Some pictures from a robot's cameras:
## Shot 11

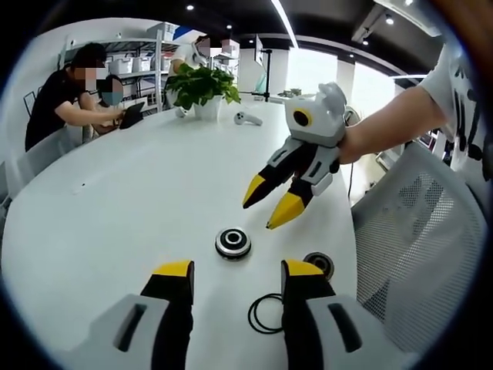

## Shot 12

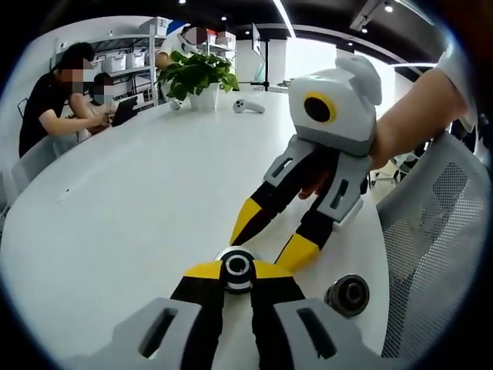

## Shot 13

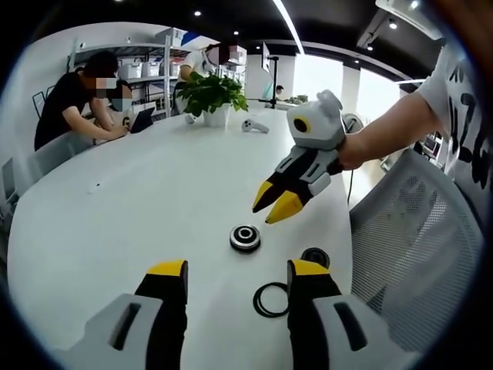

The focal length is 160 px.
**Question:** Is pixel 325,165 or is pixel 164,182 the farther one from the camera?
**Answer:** Pixel 164,182

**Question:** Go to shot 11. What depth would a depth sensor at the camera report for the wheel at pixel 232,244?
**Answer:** 17.7 centimetres

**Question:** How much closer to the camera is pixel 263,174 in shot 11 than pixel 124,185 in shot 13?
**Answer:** 10.8 centimetres

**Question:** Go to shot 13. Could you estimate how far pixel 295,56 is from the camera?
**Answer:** 365.3 centimetres

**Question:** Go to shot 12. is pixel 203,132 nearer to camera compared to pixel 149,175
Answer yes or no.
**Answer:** No

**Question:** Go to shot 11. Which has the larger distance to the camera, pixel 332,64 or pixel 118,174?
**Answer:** Pixel 332,64

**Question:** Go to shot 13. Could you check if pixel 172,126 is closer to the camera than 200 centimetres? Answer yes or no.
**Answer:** Yes

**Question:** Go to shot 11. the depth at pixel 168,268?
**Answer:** 9.1 centimetres

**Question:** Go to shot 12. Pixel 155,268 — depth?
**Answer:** 13.1 centimetres

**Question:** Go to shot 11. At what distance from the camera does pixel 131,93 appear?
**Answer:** 186.0 centimetres

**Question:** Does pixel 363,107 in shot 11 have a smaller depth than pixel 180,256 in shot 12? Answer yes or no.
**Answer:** No

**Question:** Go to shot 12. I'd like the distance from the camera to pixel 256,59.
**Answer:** 372.7 centimetres

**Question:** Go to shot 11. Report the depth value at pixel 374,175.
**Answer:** 214.4 centimetres

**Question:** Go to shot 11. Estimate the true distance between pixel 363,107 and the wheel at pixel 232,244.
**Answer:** 554.7 centimetres

